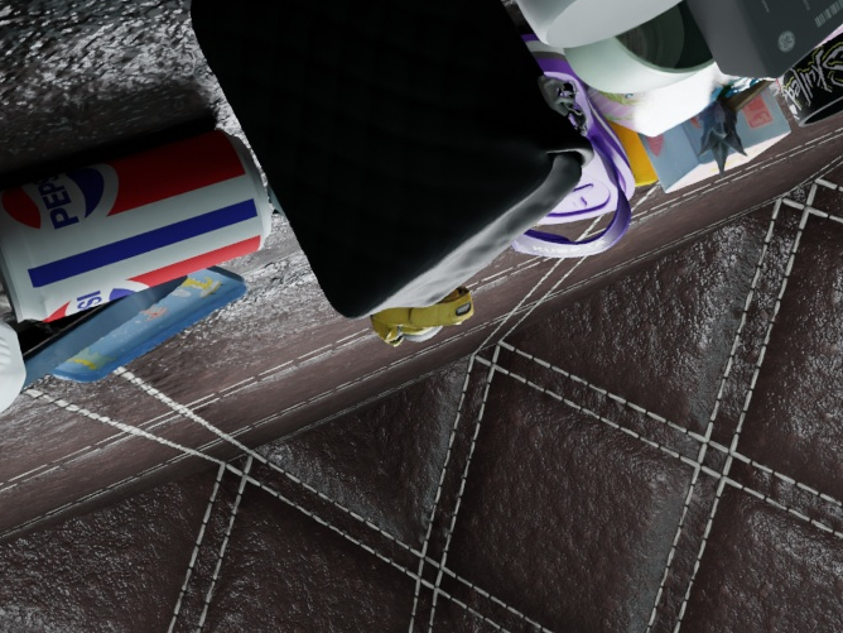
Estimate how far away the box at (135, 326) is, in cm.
89.9
